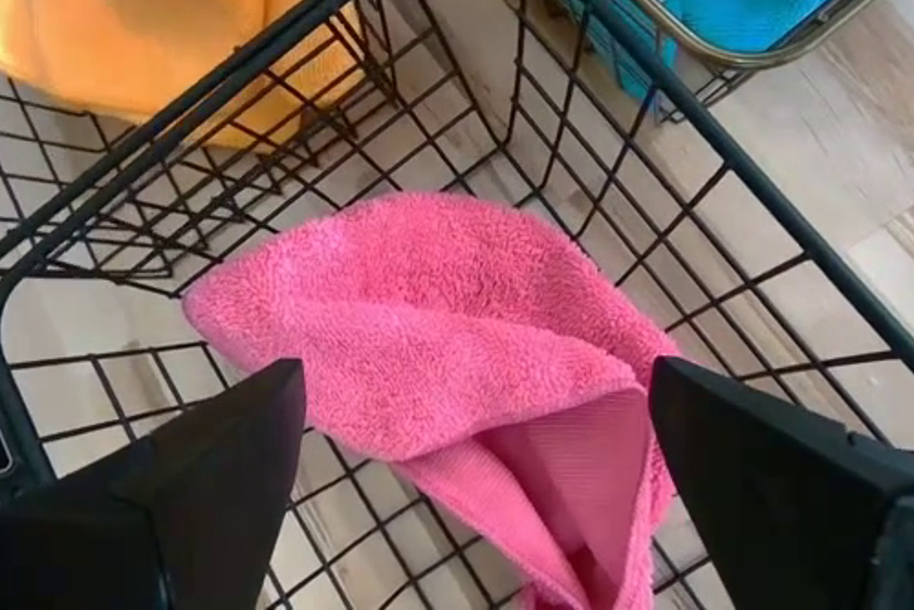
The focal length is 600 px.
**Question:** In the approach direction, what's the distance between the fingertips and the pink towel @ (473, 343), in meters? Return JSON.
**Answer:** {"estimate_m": 0.103}

